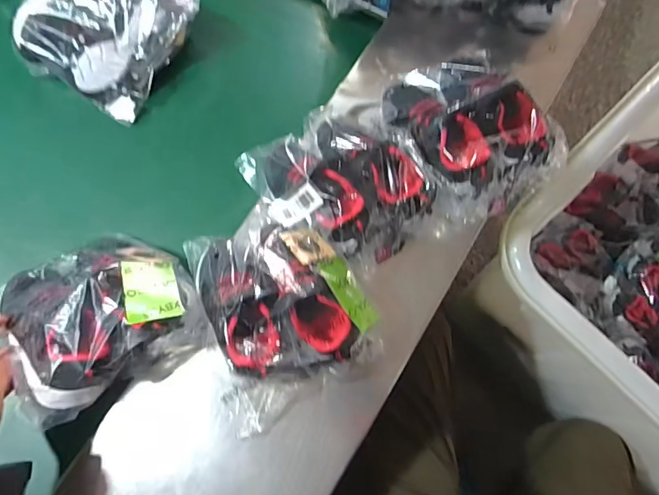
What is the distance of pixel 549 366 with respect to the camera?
79.5cm

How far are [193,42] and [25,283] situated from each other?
381 millimetres

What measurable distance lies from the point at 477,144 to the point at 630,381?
35.6 cm

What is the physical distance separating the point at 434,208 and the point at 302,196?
0.147 m

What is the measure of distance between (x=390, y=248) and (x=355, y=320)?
4.10 inches

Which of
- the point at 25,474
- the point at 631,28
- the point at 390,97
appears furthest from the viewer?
the point at 631,28

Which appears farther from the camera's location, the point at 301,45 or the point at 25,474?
the point at 301,45

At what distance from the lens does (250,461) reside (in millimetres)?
441

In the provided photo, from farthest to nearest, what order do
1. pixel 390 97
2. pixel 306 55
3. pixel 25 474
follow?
pixel 306 55 > pixel 390 97 > pixel 25 474

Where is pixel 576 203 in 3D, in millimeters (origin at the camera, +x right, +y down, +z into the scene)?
(563, -99, 964)

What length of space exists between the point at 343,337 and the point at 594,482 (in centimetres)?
56.6

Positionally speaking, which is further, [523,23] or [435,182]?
[523,23]

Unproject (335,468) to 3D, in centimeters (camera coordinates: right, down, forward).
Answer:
(0.6, 22.8, 43.5)

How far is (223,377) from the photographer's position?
0.457 m

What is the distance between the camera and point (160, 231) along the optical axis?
555 mm

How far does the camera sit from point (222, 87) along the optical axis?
0.585 metres

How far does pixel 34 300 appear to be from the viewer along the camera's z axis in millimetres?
437

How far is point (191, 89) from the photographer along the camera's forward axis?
0.587 metres

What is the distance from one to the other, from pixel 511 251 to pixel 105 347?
1.607ft

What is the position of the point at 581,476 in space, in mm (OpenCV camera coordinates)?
(410, 372, 683)

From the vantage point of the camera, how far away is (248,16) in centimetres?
64.2

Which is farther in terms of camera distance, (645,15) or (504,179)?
(645,15)

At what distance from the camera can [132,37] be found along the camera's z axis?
543 mm
